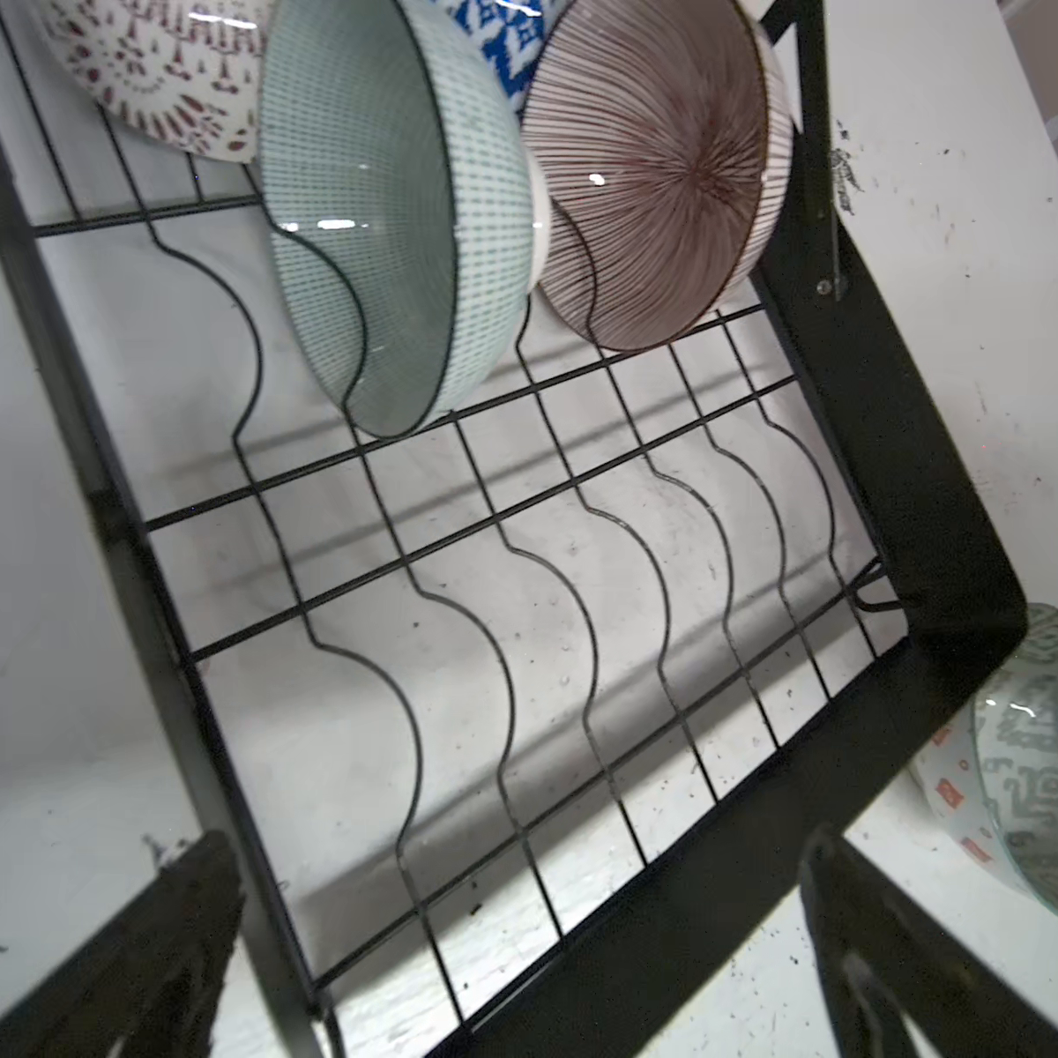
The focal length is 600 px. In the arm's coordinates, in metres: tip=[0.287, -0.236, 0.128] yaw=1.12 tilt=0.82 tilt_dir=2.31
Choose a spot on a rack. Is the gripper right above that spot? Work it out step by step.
Rack: pixel (893, 514)
Spot straight below the gripper: (383, 779)
Error right in the image ≈ 0.210 m
Error up in the image ≈ 0.096 m
Image right, in the arm's axes = (cos(yaw), sin(yaw)) = (cos(1.12), sin(1.12)) = (0.436, 0.900)
Image up, in the arm's axes = (-sin(yaw), cos(yaw)) = (-0.900, 0.436)
Move = error right × image right + error up × image up = 0.210 × (0.436, 0.900) + 0.096 × (-0.900, 0.436) = (0.005, 0.231) m
Target = tip + move = (0.287, -0.236) + (0.005, 0.231) = (0.292, -0.005) m
Distance to move = √(0.005² + 0.231²) = 0.231 m
Lined up (within 0.02 m)? 0.231 ≥ 0.02, so no
